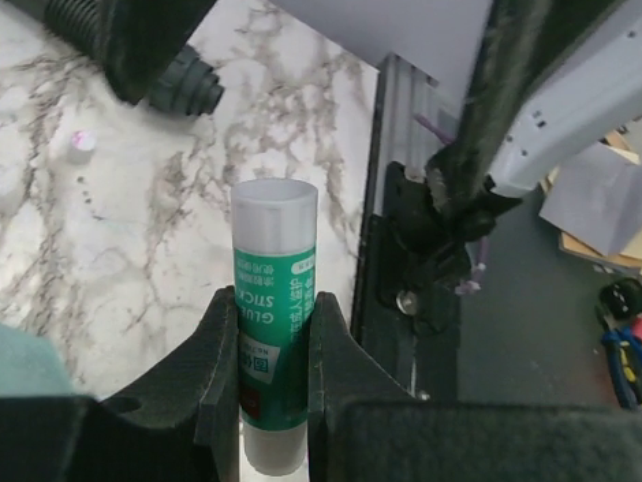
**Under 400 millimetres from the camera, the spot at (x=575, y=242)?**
No.

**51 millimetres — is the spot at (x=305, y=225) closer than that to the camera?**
No.

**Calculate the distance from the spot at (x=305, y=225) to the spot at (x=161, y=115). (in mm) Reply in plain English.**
distance from the spot at (x=305, y=225) to the spot at (x=161, y=115) is roughly 436 millimetres

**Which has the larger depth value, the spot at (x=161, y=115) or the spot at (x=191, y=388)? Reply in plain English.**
For the spot at (x=161, y=115) versus the spot at (x=191, y=388), the deeper object is the spot at (x=161, y=115).

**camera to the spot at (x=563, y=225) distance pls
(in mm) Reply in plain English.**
The spot at (x=563, y=225) appears at a camera distance of 800 millimetres.

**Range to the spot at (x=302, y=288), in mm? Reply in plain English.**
The z-distance from the camera to the spot at (x=302, y=288) is 123 millimetres.

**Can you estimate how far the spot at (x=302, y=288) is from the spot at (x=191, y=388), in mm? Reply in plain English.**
The spot at (x=302, y=288) lies at a distance from the spot at (x=191, y=388) of about 45 millimetres.

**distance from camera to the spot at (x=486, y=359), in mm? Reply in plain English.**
The depth of the spot at (x=486, y=359) is 608 millimetres.

